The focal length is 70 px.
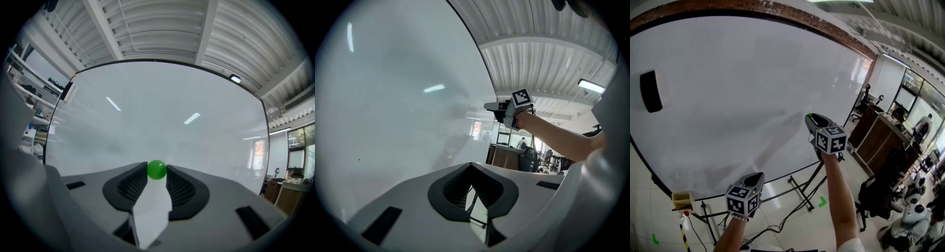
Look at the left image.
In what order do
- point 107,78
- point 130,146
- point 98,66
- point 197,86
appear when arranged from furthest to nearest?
point 98,66 > point 107,78 > point 197,86 > point 130,146

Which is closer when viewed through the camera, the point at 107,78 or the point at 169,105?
the point at 169,105

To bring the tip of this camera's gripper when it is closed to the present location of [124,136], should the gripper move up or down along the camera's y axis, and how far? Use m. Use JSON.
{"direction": "up", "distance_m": 0.025}

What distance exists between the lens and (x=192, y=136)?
0.16 meters

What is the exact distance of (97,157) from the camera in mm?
158

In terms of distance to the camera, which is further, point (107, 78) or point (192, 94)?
point (107, 78)

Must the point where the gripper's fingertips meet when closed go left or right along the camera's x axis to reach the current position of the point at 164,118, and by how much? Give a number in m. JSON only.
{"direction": "right", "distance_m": 0.026}

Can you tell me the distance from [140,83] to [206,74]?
23.7cm

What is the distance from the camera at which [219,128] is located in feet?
0.52

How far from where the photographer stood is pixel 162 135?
0.16 m

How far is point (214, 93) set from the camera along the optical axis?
18.3cm

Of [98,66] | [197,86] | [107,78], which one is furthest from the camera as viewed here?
[98,66]

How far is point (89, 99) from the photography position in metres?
0.21

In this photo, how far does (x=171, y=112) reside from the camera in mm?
176

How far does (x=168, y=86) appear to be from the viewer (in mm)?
198

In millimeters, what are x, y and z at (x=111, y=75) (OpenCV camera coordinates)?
(-181, -202, 236)

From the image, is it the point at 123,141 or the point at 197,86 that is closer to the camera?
the point at 123,141

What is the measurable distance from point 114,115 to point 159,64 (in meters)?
0.24

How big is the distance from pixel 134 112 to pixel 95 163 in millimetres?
174

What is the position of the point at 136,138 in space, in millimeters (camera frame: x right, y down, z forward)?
(-47, 29, 166)

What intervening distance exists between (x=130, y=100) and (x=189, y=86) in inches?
6.88

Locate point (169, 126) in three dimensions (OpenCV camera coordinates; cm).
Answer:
(2.9, 0.3, 16.7)

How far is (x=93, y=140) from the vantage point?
0.17 meters

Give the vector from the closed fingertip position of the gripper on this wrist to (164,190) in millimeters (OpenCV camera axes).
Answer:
(24, 88, 25)

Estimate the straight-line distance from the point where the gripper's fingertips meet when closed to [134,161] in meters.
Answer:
0.07

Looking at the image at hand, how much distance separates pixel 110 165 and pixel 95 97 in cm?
23.1

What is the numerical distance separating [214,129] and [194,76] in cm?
18.2
